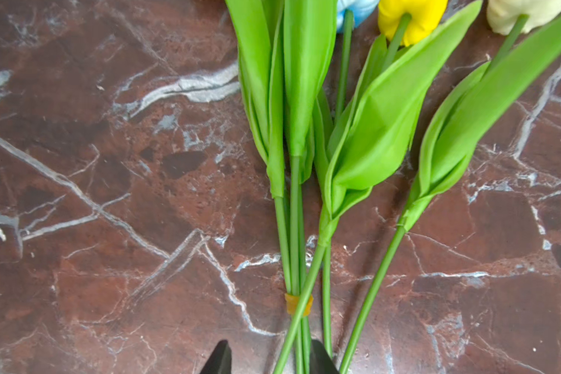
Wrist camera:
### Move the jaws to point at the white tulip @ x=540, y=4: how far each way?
That's 15.2 centimeters right and 12.2 centimeters up.

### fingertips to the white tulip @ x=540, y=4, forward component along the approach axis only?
Around 10.9 centimeters to go.

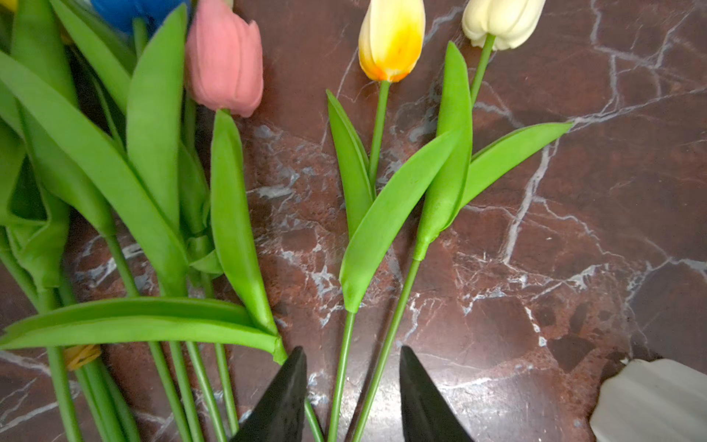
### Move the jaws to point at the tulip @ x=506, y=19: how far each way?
That's 7.9 centimeters right and 11.6 centimeters up.

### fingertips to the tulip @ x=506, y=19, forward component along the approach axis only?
Around 9.0 centimeters to go.

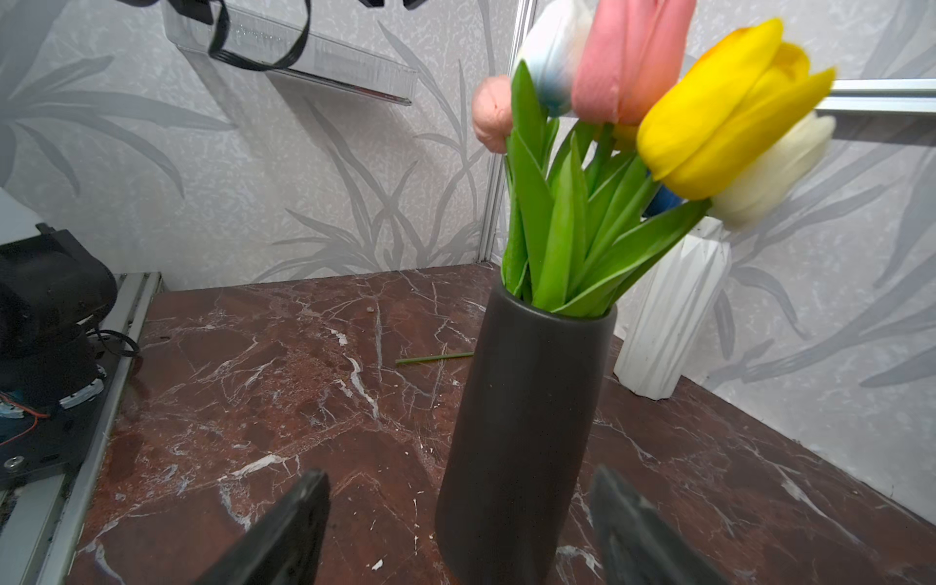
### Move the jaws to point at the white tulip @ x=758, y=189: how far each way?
That's 11.2 centimeters right and 6.6 centimeters up.

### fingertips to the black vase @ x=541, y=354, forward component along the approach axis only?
Around 7.4 centimeters to go.

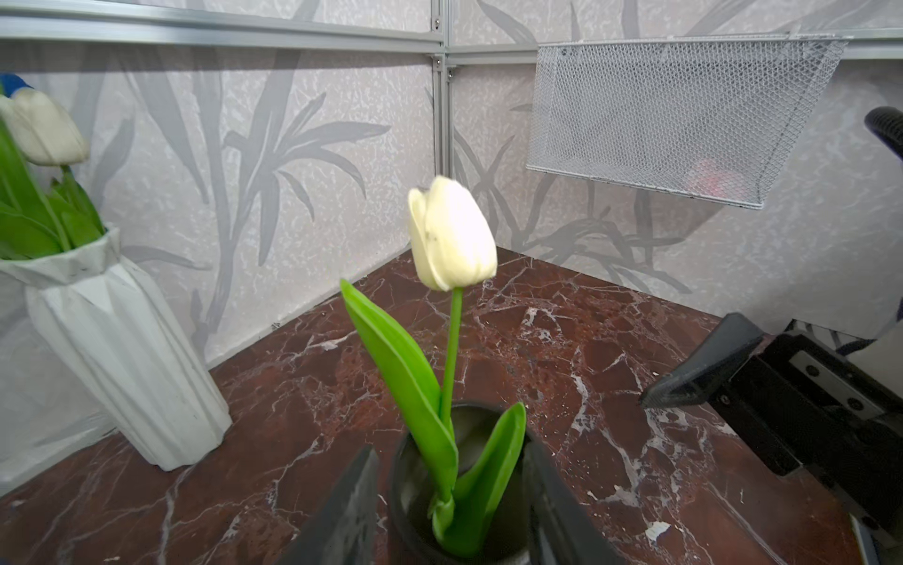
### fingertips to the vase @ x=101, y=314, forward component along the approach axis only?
Around 15.7 centimeters to go.

